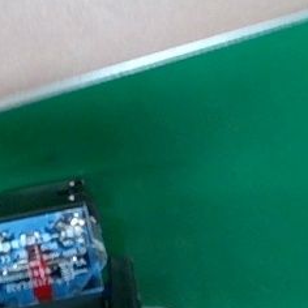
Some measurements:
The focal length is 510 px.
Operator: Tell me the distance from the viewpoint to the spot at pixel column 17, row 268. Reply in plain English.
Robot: Judging by eye, the spot at pixel column 17, row 268 is 13.7 cm from the camera.
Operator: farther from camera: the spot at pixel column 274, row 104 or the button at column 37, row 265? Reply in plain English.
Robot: Of the spot at pixel column 274, row 104 and the button at column 37, row 265, the more remote from the camera is the spot at pixel column 274, row 104.
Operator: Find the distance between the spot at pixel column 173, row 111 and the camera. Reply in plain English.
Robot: The spot at pixel column 173, row 111 is at a depth of 15.8 cm.
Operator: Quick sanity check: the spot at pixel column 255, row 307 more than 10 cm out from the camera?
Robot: yes
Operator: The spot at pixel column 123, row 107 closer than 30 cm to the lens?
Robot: yes
